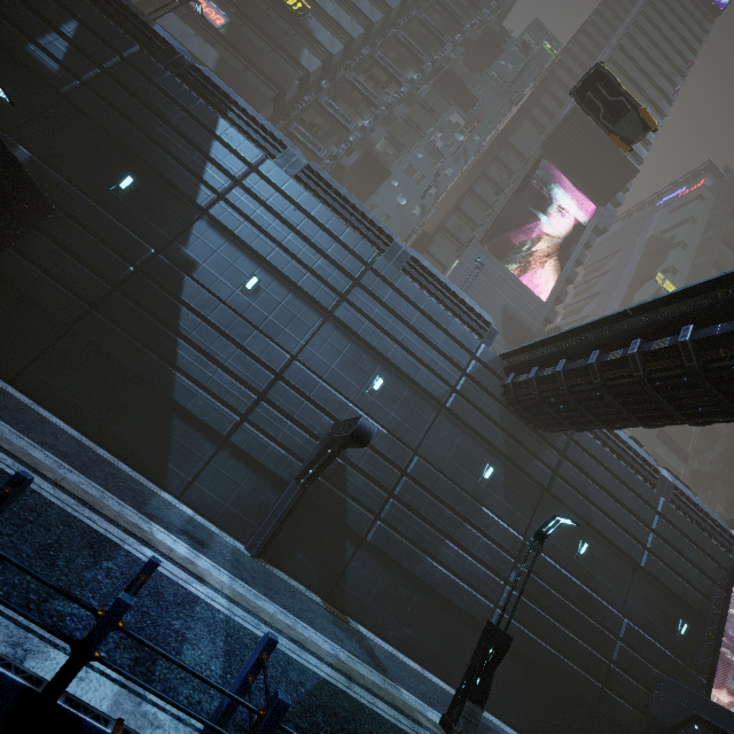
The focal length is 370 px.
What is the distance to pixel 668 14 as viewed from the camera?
45469 mm

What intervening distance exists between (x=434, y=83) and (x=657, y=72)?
26.9 m

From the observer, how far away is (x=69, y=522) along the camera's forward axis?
577 centimetres

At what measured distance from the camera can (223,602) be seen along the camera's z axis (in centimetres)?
684

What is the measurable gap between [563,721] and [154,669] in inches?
699

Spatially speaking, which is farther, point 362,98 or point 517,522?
point 362,98

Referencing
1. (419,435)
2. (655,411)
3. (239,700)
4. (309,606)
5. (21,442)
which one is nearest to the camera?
(239,700)

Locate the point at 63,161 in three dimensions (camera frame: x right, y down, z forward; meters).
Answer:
(-10.44, -7.09, 12.63)

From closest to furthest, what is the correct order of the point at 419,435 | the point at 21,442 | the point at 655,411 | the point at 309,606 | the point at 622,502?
the point at 21,442 < the point at 309,606 < the point at 655,411 < the point at 419,435 < the point at 622,502

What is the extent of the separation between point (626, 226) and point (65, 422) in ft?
307

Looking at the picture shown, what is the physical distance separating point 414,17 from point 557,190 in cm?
3588

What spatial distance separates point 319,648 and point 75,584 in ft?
17.9

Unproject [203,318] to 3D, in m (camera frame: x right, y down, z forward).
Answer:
(-5.76, -1.72, 12.93)

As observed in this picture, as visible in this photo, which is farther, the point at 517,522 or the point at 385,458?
the point at 517,522

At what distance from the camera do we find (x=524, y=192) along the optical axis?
5850cm

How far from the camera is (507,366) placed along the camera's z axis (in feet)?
53.5

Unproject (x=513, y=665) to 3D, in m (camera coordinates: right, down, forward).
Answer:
(5.62, 11.47, 14.09)

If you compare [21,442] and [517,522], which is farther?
[517,522]

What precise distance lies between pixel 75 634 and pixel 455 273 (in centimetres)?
3075

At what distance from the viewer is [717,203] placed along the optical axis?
60438 mm

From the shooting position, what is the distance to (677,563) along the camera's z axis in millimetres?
17453

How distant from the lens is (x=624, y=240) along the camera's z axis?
71500 mm

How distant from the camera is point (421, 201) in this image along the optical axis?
33.0 m
